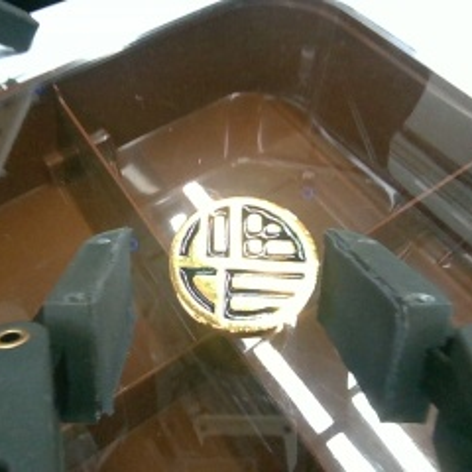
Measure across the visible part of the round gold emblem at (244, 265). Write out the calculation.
Physical span ~ 3.1 cm
Endpoints: (244, 197), (244, 331)
Apparent span = 331 - 197 = 134 px
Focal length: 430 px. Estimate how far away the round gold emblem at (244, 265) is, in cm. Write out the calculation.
Depth = focal length * physical span / apparent span = 430 * 3.1 / 134 = 9.9 cm
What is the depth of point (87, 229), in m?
0.201
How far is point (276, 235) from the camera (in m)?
0.094
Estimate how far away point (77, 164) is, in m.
0.208
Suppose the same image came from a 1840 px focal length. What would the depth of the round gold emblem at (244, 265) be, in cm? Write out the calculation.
Depth = focal length * physical span / apparent span = 1840 * 3.1 / 134 = 42.6 cm
